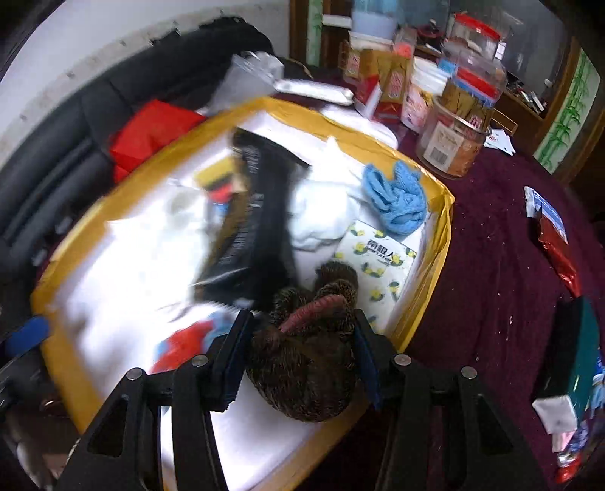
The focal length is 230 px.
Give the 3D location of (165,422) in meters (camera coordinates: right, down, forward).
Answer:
(-0.093, 0.115, 0.106)

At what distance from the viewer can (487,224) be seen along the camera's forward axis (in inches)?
8.14

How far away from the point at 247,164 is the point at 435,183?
6.26 inches

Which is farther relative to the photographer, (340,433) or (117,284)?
(117,284)

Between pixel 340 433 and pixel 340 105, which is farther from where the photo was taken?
pixel 340 105

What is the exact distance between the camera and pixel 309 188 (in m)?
0.159

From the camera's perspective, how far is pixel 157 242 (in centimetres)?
15.2

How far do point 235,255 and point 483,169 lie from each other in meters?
0.373

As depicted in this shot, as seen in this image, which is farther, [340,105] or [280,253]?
[340,105]

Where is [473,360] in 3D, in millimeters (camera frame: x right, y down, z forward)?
(141, 88, 137)

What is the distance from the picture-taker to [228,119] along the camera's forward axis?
19.7 cm

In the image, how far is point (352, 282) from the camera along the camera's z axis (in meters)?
0.126

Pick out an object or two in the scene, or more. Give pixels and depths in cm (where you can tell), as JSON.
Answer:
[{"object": "red packet", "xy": [556, 241]}, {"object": "brown furry soft toy", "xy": [306, 370], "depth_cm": 9.1}, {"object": "black plastic pouch", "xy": [257, 211], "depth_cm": 14.5}]

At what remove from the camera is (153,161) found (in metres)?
0.157

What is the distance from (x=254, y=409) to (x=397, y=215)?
161 mm

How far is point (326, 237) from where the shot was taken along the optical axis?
0.515 feet

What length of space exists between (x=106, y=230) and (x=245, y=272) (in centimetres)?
14.1

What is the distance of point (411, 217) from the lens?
0.513ft
